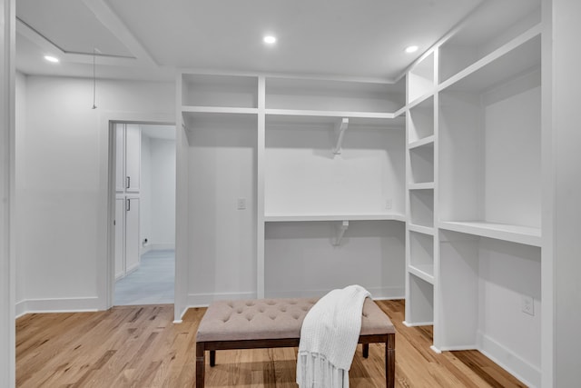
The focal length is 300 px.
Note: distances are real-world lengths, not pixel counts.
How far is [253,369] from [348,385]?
71 cm

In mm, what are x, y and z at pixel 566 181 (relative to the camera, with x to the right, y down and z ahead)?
(1221, -56, 1319)

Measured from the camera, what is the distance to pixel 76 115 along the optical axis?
9.99 feet

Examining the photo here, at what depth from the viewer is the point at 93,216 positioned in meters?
3.06

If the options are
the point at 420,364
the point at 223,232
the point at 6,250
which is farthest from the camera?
the point at 223,232

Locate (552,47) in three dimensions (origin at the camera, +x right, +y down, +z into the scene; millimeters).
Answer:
(1161, -648, 1320)

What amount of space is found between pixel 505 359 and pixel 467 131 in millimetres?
1622

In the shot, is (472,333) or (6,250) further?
(472,333)

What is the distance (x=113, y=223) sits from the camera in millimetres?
3139

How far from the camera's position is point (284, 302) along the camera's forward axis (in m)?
2.02

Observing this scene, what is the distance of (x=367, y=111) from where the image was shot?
330cm

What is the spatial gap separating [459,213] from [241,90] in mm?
2365

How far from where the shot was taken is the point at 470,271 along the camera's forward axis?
227 centimetres

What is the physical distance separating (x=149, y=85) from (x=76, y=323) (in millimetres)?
2415

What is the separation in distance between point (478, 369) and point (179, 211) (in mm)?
2636

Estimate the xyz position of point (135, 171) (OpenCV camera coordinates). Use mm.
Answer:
(-2607, -382, 5016)

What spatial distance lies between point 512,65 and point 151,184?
6.45 meters

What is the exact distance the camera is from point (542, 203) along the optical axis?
1.38 meters

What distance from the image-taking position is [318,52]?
2461mm

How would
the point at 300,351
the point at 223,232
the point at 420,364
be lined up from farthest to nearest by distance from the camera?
the point at 223,232, the point at 420,364, the point at 300,351

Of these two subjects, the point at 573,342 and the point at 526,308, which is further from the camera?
the point at 526,308

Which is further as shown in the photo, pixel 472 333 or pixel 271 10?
pixel 472 333

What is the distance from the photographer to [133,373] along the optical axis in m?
1.97
